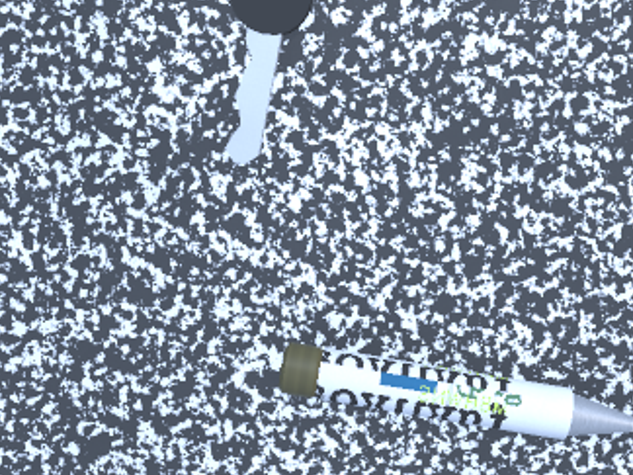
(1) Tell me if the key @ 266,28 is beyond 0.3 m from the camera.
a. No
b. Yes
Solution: a
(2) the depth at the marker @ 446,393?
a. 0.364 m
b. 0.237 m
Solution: b
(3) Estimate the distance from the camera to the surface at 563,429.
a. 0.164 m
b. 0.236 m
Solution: b
